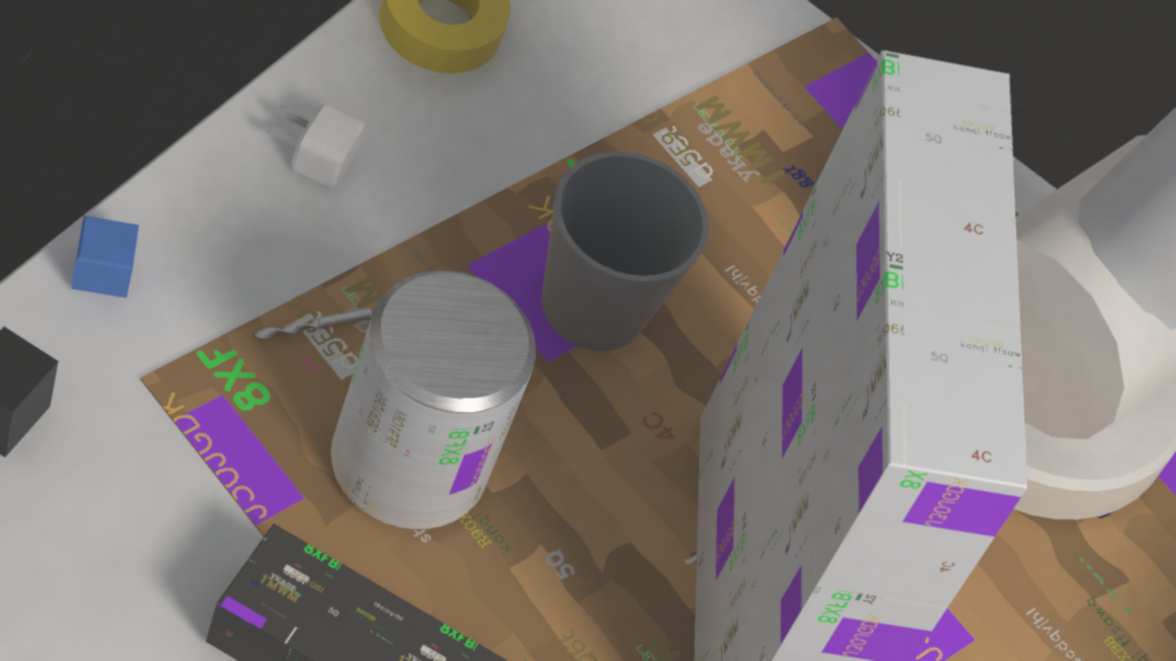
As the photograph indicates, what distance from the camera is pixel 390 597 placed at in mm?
1404

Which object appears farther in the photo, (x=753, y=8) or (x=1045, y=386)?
(x=753, y=8)

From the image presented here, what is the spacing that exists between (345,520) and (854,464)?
309 millimetres

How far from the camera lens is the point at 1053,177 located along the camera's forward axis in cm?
260.3

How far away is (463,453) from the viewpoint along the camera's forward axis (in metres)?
1.415

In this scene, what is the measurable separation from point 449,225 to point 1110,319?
33.3cm

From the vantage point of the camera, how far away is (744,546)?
4.607ft

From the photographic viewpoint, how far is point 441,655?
4.572 ft

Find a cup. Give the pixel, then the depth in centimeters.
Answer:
[622, 235], 155.8 centimeters

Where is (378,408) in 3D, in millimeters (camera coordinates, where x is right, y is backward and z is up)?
(-91, -1404, -34)

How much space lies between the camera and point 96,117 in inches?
94.99

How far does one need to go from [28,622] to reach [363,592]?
147 mm

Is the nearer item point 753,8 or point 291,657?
point 291,657

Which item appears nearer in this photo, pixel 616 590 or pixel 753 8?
pixel 616 590

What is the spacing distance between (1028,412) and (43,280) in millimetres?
466

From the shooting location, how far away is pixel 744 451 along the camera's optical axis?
1435mm

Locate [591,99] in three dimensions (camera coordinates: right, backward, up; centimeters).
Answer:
(0.2, -163.8, 11.8)

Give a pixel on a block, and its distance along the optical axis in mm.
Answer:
(105, 256), 1484 mm

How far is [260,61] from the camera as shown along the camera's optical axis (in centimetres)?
247.9
